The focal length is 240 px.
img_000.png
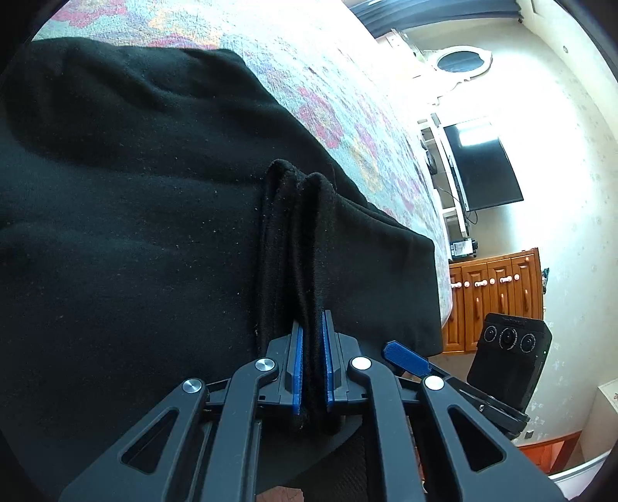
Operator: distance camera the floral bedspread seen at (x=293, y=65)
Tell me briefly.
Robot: Close to 7.7 inches.
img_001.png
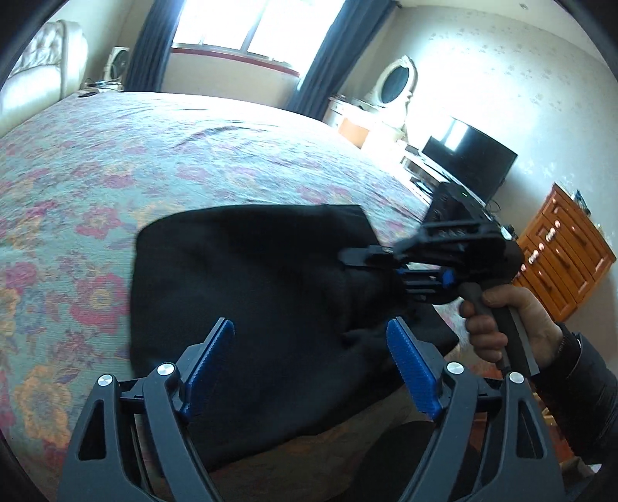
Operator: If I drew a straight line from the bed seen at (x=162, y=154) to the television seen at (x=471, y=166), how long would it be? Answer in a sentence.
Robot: I'd say 77.0 inches.
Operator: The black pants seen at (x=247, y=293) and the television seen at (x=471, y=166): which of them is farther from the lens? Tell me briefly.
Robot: The television, I'd say.
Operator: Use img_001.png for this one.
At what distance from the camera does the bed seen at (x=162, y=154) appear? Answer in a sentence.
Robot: The camera is 15.8 inches from the bed seen at (x=162, y=154).
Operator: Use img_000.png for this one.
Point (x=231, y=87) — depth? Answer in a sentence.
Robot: Point (x=231, y=87) sits about 4.6 inches away.
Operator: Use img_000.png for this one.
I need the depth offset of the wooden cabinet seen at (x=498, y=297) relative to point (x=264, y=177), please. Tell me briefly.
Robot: Looks like 39.3 inches.
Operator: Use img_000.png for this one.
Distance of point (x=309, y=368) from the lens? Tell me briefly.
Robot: Roughly 4.2 inches.
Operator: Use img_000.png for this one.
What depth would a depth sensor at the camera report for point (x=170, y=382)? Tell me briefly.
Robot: Roughly 3.1 inches.
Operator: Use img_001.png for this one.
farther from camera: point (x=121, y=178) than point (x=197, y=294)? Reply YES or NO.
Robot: YES
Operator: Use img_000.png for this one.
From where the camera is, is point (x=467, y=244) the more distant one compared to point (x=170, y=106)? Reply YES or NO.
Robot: YES
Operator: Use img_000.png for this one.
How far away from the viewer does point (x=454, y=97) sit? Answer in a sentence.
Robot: Point (x=454, y=97) sits about 65.1 inches away.
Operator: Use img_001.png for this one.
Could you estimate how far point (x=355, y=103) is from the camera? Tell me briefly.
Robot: Roughly 99.2 inches.
